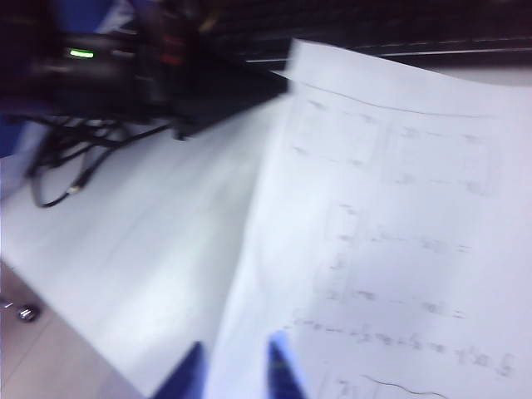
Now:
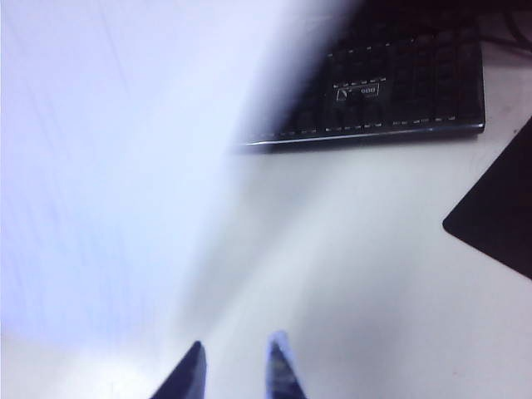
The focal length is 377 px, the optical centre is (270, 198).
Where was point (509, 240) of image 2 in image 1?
out of view
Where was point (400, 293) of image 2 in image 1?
out of view
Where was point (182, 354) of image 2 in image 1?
[268, 290]
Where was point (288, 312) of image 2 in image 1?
[399, 263]
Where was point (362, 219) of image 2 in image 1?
[510, 161]
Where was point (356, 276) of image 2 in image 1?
[497, 231]
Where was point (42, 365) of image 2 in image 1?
[119, 278]
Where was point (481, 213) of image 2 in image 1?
out of view
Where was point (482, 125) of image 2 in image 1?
out of view
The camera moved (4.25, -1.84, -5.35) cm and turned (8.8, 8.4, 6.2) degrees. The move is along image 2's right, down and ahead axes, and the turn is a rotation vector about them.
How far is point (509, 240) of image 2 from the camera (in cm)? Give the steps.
In image 1: out of view, so can't triangulate
Depth ≈ 28.9 cm
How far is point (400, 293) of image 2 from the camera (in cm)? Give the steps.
In image 1: out of view, so can't triangulate
Depth ≈ 29.7 cm
